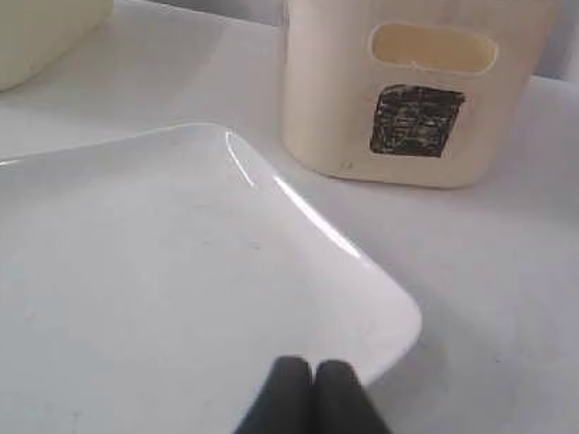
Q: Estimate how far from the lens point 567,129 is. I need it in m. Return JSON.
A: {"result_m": 0.621}
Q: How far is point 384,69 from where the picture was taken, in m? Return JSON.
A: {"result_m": 0.426}
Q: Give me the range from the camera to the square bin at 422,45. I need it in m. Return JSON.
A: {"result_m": 0.455}
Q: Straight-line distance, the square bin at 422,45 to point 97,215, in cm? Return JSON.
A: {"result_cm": 23.5}
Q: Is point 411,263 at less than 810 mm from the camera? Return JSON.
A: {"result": true}
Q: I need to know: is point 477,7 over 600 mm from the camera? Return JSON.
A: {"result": false}
